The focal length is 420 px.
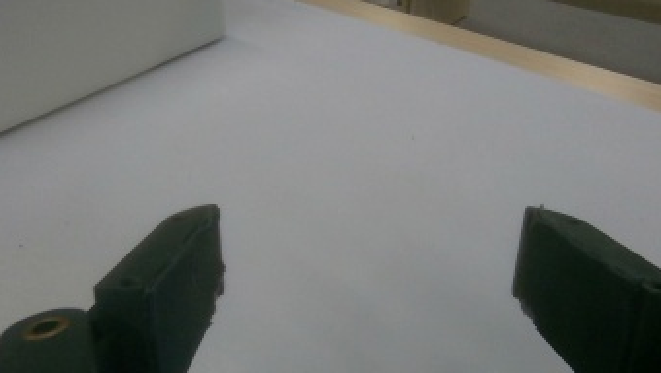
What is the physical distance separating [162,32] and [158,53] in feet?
0.060

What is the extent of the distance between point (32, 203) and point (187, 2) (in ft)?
0.703

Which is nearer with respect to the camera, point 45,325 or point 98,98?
point 45,325

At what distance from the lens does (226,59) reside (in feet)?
1.308

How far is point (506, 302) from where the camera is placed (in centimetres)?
20.6

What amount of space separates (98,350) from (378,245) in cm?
18.2

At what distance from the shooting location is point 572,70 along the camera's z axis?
41.9cm

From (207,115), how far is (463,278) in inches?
8.89

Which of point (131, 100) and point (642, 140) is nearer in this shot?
point (642, 140)

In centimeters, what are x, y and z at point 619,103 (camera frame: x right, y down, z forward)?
(22.9, -6.5, 33.6)

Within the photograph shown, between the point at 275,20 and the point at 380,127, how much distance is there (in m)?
0.224

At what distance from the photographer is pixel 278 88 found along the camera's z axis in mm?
360

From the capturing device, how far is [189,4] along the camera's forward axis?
37.7 centimetres

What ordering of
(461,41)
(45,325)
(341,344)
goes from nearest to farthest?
(45,325) → (341,344) → (461,41)

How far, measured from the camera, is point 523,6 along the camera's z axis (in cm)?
216.7

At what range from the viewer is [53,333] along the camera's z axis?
2.42 inches

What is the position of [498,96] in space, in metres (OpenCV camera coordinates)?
(0.137, -0.074, 0.347)

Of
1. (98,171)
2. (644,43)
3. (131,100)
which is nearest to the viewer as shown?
(98,171)

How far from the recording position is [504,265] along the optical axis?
0.732ft

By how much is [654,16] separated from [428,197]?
4.784 feet

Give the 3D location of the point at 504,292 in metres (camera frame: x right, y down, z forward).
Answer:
(0.088, 0.053, 0.211)

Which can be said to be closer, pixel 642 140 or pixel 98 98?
pixel 642 140

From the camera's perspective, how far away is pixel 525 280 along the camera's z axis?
3.68 inches
